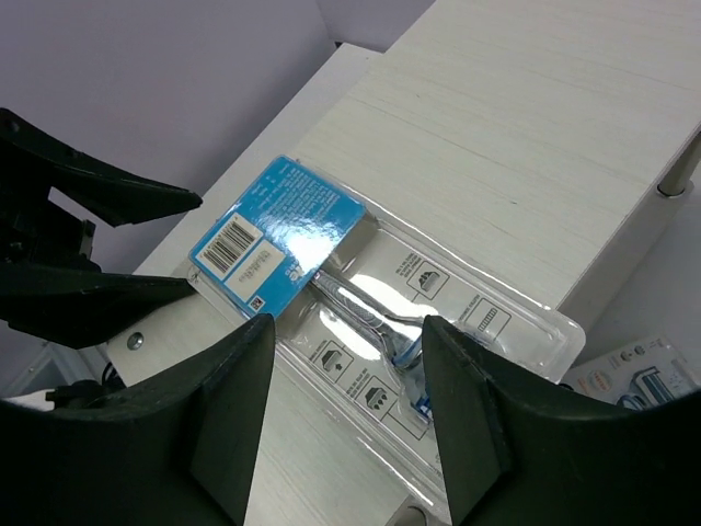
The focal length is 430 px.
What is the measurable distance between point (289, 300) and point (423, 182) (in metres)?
0.103

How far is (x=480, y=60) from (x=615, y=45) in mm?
76

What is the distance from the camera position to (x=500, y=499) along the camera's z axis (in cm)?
7.1

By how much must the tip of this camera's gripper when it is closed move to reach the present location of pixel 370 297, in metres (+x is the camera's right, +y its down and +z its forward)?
(0.015, 0.000, 0.075)

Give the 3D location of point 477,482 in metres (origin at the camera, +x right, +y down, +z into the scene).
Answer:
(0.025, 0.043, 0.083)

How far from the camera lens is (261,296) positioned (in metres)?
0.223

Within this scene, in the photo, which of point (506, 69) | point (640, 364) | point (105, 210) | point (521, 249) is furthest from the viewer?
point (640, 364)

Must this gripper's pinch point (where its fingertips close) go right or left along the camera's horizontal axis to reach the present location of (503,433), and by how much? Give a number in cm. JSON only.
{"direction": "right", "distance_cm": 2.8}

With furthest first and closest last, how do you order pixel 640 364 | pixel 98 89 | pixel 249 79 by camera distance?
pixel 249 79 > pixel 98 89 > pixel 640 364

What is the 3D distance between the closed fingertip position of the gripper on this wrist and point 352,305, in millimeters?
70

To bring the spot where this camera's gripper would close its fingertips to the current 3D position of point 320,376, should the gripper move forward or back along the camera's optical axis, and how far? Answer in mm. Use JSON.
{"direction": "forward", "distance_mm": 68}

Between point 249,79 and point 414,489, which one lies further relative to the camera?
point 249,79

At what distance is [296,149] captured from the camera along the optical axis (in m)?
0.297

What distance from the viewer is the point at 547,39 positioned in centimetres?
26.8

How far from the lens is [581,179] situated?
220 millimetres

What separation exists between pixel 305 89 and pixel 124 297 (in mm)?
713

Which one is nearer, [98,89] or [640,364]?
[640,364]

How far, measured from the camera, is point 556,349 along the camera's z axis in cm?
18.7

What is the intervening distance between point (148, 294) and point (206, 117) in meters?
0.624

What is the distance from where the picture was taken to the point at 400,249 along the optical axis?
9.26 inches

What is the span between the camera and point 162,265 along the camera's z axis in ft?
2.553

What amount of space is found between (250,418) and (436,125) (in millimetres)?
213

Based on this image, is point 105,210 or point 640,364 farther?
point 640,364

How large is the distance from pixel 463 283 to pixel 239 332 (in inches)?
5.05

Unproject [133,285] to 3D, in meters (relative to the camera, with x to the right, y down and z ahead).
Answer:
(-0.126, 0.014, 0.252)

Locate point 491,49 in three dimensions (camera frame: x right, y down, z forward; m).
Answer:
(0.093, -0.138, 0.279)

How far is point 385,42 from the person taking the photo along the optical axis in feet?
2.665
